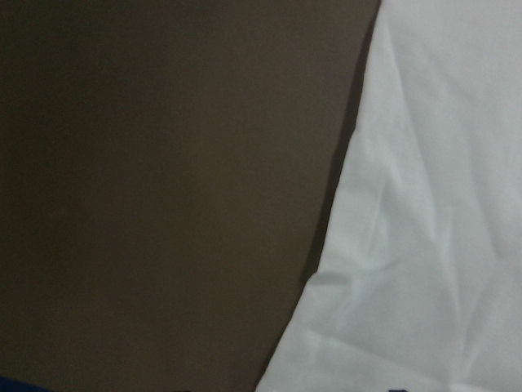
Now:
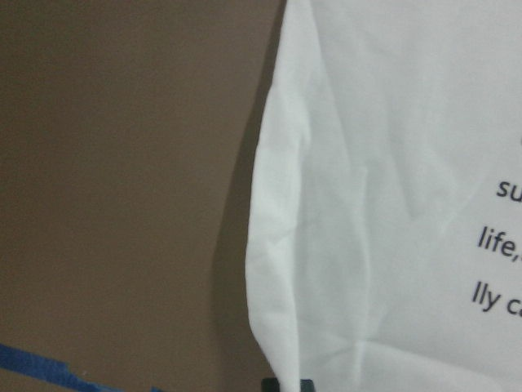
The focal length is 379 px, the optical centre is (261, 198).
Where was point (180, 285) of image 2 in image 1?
[250, 333]
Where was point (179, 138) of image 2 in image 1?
[249, 183]
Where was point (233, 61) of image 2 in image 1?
[305, 106]
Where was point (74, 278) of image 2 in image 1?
[142, 326]
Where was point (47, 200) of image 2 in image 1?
[115, 246]
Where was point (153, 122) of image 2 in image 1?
[224, 167]
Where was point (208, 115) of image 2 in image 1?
[279, 160]
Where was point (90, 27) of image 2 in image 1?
[161, 71]
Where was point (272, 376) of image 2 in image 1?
out of view
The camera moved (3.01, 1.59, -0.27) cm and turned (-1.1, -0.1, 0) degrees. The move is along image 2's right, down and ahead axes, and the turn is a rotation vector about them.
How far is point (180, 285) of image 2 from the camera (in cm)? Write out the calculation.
Match in image 1: (250, 333)
Lens distortion: small
Corrected for the turn = (250, 333) rotated by (1.1, 0.1, 0) degrees = (251, 325)
Shift in x = 251 − 180 = 71 px
Pixels from centre = 251 − 261 = -10 px
Depth = (focal length × move right − pixels from centre × move ahead) / shift = (379 × 3.01 − (-10) × (-0.27)) / 71 = (1140.79 − 2.7) / 71 = 1138.09 / 71 = 16.0 cm
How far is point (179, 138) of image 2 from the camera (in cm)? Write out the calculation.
Match in image 1: (249, 183)
Lens distortion: small
Corrected for the turn = (249, 183) rotated by (1.1, 0.1, 0) degrees = (250, 176)
Shift in x = 250 − 179 = 71 px
Pixels from centre = 250 − 261 = -11 px
Depth = (focal length × move right − pixels from centre × move ahead) / shift = (379 × 3.01 − (-11) × (-0.27)) / 71 = (1140.79 − 2.97) / 71 = 1137.82 / 71 = 16.0 cm
